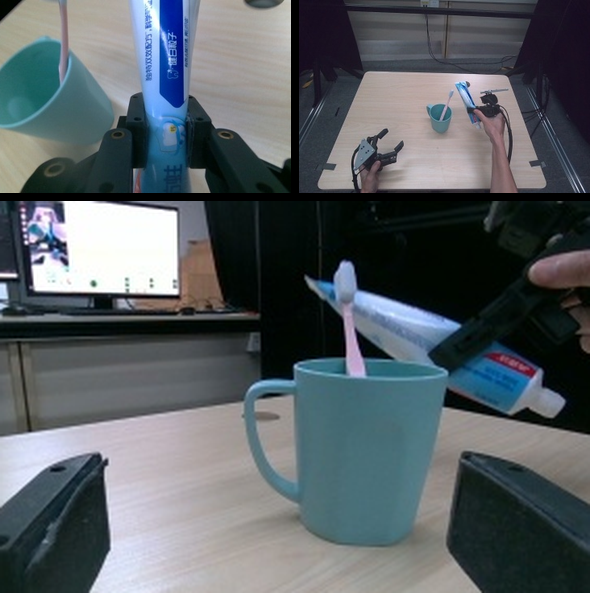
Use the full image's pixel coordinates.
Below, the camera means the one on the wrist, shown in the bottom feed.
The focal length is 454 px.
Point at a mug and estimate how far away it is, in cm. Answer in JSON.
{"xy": [359, 454], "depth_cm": 24.3}
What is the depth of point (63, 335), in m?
1.138
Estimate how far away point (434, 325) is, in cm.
34.3
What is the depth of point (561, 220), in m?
0.305
